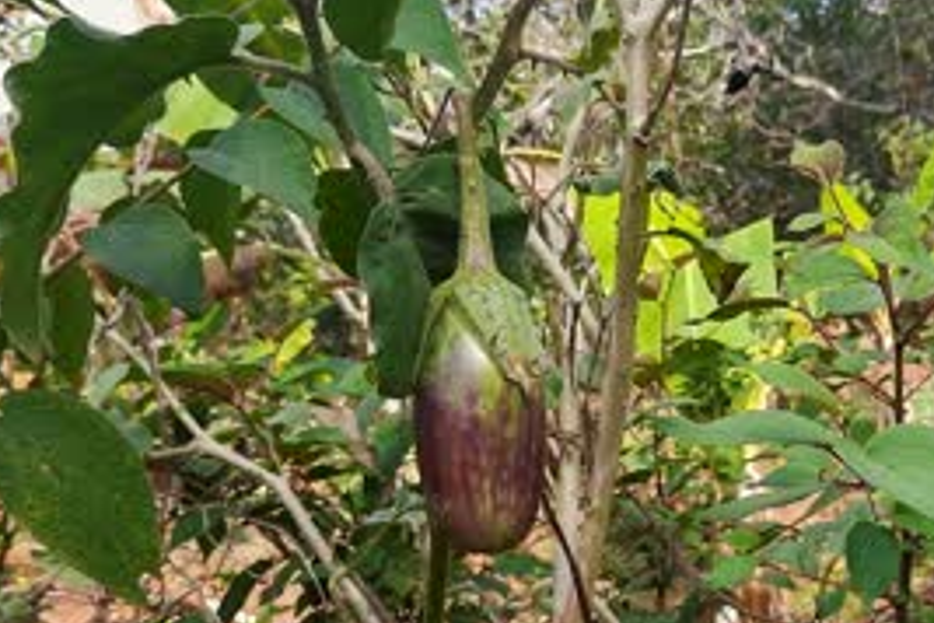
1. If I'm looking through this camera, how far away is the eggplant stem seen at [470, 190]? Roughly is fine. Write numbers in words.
Seventy-two centimetres.
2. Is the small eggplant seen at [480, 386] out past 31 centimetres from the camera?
Yes.
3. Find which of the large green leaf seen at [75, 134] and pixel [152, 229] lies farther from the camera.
Pixel [152, 229].
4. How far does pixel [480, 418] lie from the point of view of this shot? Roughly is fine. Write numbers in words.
Sixty-eight centimetres.
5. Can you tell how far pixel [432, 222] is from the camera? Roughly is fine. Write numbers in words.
Seventy-six centimetres.
